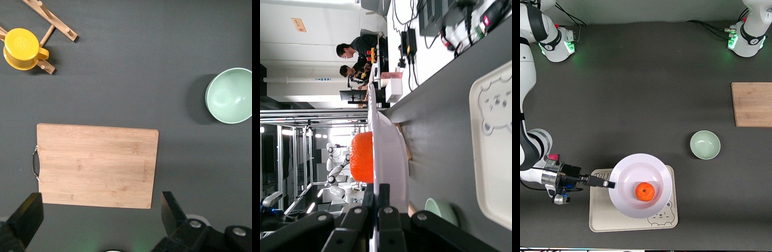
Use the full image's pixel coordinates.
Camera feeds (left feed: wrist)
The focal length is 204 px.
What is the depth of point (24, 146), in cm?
57.4
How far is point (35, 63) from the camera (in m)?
0.484
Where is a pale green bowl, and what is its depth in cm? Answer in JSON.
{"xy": [235, 95], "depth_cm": 53.2}
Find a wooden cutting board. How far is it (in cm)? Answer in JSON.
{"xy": [97, 164], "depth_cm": 57.2}
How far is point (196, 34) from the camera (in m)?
0.511
